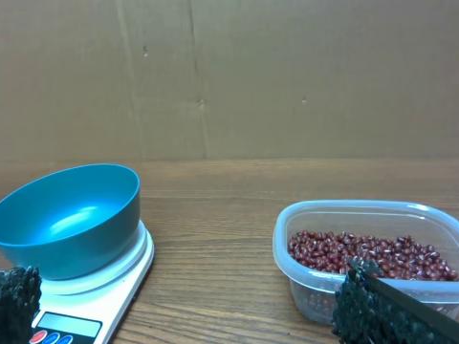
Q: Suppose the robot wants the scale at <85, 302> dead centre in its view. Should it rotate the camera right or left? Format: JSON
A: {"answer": "left"}
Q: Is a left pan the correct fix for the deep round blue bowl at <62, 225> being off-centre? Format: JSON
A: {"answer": "yes"}
